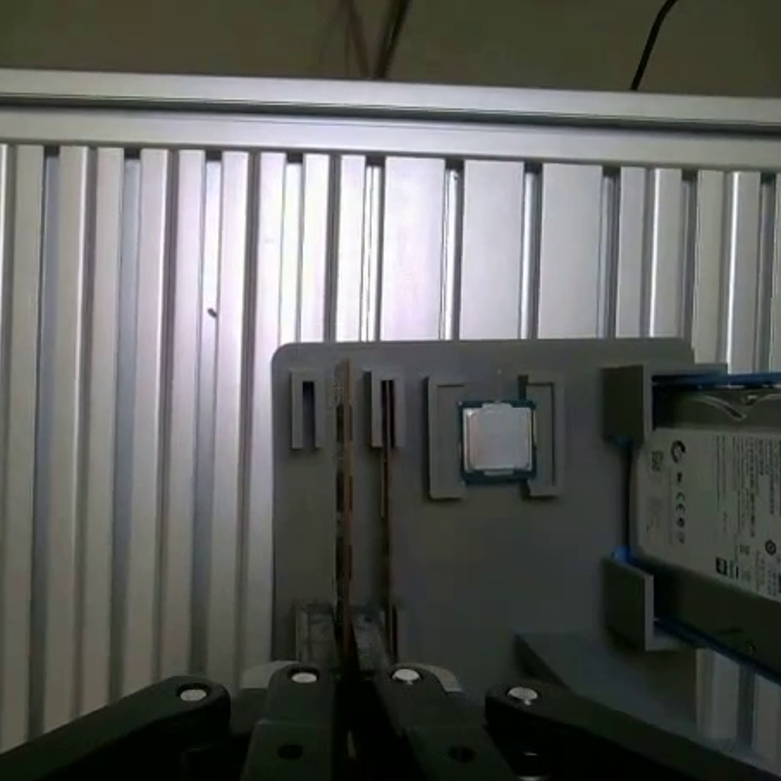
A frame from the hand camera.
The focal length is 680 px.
Could you tell me whether the CPU chip at (496, 439) would fit into a gap 0.064 m wide? (yes/no)
Answer:
yes
Could you check which is nearer to the camera, the hard drive at (737, 513) or the grey fixture plate at (479, 582)?
Answer:
hard drive
